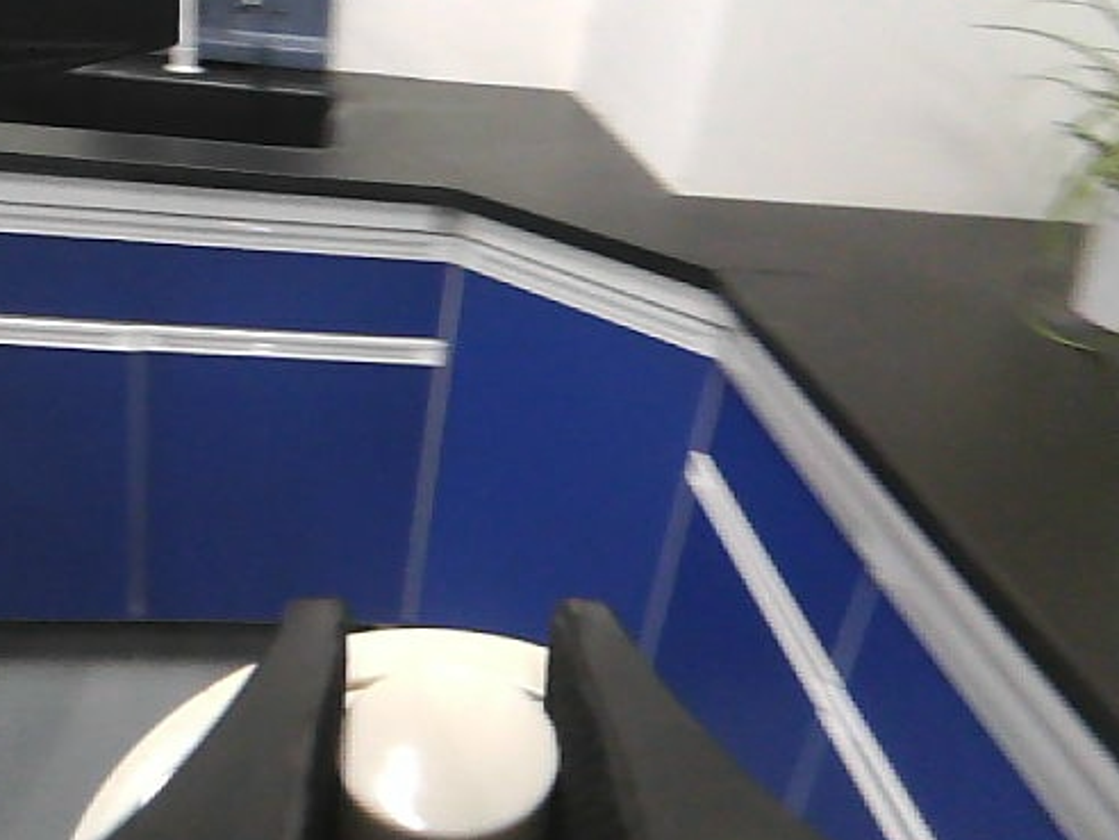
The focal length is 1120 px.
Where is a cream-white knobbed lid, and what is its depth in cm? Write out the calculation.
Position in the image: (449, 747)
Edges: (342, 751), (558, 751)
Size in the image = 558 - 342 = 216 px
Real size: about 1.9 cm
Distance from the camera = focal length * real size / size in the image = 1120 * 1.9 / 216 = 9.9 cm
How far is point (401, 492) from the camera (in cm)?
155.3
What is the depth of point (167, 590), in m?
1.59
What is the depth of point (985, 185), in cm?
143.4
